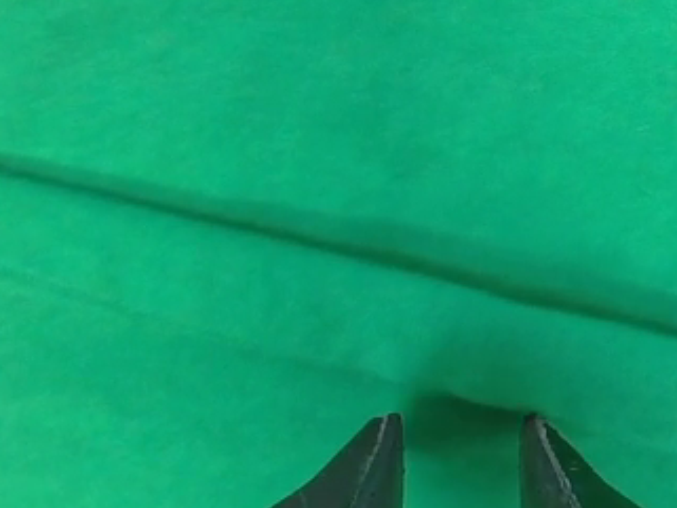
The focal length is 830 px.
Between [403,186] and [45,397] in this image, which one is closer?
[403,186]

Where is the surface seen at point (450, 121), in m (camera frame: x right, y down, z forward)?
(0.019, -0.022, 0.140)

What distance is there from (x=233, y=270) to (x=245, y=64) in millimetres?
36

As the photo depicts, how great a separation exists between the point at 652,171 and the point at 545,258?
2.3 cm

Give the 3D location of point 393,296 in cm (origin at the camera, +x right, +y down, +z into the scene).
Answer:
(1.0, 0.8, 15.1)

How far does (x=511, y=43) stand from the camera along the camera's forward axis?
0.135 metres

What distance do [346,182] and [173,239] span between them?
33mm

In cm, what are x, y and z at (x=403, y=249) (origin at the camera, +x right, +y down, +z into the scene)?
(1.2, -0.1, 14.8)

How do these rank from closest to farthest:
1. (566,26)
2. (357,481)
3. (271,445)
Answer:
(357,481)
(566,26)
(271,445)

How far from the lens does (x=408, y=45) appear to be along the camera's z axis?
0.137m

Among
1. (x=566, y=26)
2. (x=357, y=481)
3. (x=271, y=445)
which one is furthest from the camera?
(x=271, y=445)

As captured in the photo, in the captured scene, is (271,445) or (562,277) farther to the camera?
(271,445)

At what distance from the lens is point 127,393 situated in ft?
0.543

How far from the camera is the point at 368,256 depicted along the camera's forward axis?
149 mm

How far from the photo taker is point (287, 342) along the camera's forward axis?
0.157 metres

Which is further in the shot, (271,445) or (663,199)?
(271,445)

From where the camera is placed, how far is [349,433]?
6.34 inches

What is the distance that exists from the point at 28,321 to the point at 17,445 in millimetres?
28

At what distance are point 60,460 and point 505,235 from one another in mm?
100

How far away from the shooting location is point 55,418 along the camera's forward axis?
16.9cm

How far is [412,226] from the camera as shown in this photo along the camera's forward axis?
0.479ft

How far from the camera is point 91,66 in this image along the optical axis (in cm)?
14.7

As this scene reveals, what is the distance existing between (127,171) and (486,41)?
65 mm
